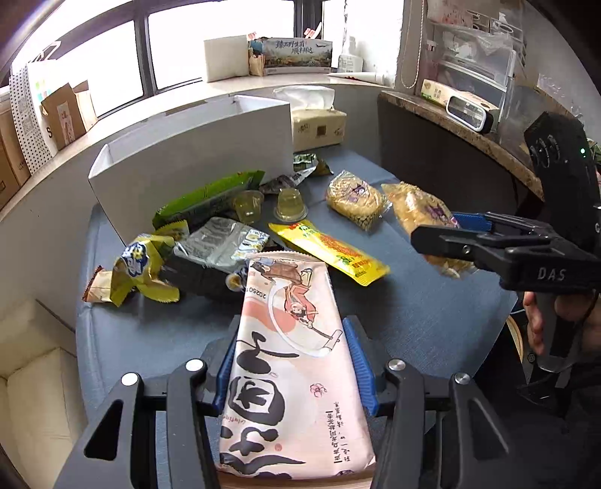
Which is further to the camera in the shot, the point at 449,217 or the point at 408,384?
the point at 449,217

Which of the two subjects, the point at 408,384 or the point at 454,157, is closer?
the point at 408,384

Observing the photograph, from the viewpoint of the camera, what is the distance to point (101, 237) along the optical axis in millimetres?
292

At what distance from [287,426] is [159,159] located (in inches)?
11.10

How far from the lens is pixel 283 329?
0.111 m

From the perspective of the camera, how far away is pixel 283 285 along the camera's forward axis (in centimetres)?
14.3

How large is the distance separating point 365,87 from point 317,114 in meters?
0.296

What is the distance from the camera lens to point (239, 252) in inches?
8.69

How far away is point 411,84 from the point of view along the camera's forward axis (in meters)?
0.541

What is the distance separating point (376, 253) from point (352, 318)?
179 millimetres

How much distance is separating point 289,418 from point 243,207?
0.265 m

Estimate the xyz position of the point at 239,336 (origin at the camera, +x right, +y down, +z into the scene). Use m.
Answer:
(-0.026, 0.034, 0.099)

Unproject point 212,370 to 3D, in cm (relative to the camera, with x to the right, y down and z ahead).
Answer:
(-3.1, 4.1, 7.6)

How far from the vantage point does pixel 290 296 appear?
135mm

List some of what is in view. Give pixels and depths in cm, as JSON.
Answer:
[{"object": "pink packet", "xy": [293, 361], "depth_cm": 9.4}]

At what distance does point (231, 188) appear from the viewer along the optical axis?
0.262 meters

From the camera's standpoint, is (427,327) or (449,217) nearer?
(449,217)

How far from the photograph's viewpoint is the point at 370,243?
0.284 m
